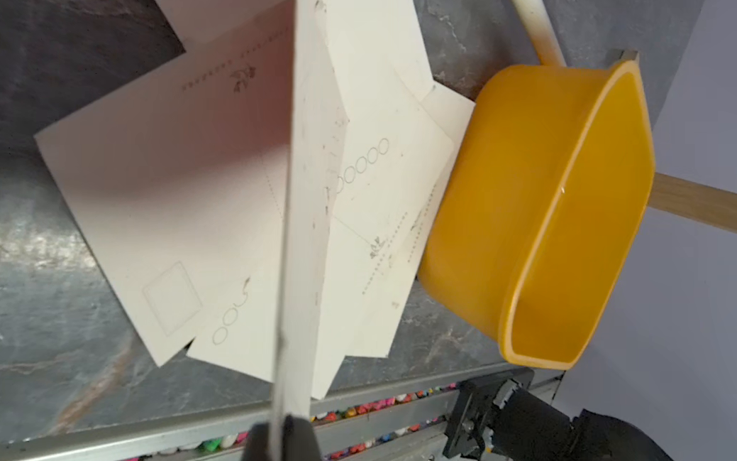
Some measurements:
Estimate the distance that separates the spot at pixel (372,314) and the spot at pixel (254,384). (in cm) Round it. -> 8 cm
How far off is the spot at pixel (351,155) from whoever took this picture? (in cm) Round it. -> 22 cm
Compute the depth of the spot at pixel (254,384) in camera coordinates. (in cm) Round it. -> 23 cm
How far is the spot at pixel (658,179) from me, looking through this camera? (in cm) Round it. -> 46 cm
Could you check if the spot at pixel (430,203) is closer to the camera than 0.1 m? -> nope
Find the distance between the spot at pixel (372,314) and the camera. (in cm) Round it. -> 28 cm
